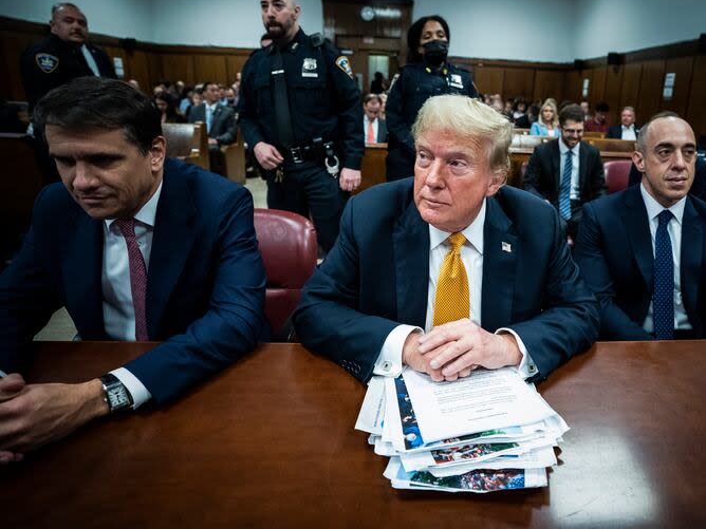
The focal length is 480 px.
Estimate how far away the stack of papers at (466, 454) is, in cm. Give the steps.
Edge pixels: (354, 427), (568, 425)
Physical size ≈ 37.7 cm
Apparent size = √((568 - 354)² + (427 - 425)²) = 214 px
Depth = focal length · physical size / apparent size = 480 · 37.7 / 214 = 84.6 cm
